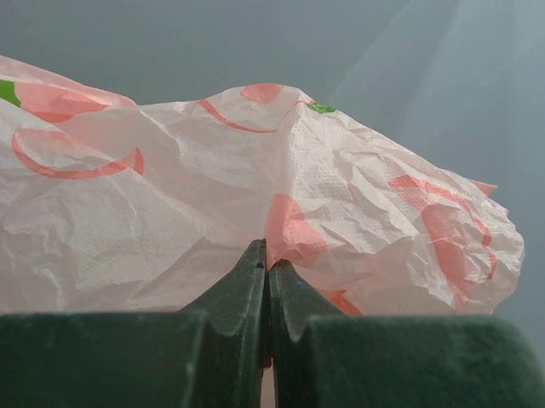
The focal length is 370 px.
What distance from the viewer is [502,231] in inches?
6.81

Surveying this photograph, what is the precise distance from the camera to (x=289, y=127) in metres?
0.148

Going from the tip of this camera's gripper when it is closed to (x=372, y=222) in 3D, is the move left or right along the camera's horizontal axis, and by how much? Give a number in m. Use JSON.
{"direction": "right", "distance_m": 0.041}

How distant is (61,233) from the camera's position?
15.4 centimetres

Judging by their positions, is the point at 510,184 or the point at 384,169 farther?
the point at 510,184

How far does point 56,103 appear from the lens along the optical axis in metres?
0.190

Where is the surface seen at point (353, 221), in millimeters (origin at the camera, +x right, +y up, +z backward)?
(30, -7, -138)

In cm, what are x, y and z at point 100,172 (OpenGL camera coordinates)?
(-7.9, 1.4, -16.8)

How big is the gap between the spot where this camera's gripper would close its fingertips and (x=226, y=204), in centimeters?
2.6

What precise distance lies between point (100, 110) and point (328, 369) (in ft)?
0.641

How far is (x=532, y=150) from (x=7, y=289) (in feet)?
2.202

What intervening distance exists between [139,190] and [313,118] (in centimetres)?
8.3

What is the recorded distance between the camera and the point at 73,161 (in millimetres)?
169

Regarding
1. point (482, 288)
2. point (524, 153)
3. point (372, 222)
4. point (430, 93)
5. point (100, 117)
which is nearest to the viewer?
point (372, 222)

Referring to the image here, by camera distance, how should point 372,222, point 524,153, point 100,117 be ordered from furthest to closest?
point 524,153
point 100,117
point 372,222

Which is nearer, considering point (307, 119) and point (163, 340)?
point (163, 340)

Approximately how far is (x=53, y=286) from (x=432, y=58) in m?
0.655

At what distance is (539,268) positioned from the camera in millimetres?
579

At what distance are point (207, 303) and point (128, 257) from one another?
3.21 inches

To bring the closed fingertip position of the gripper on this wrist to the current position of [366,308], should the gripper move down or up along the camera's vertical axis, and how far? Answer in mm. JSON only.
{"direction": "down", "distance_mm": 23}

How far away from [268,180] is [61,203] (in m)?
0.092

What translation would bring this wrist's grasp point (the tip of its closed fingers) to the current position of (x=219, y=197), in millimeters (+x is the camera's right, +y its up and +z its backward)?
(-20, 22, -9)

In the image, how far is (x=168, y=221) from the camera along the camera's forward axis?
0.157 m

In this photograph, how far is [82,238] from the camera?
0.507ft

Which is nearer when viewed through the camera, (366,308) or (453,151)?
(366,308)

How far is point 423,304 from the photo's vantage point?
0.147 metres

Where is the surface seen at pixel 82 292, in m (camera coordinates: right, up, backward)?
(-0.077, -0.036, -0.147)
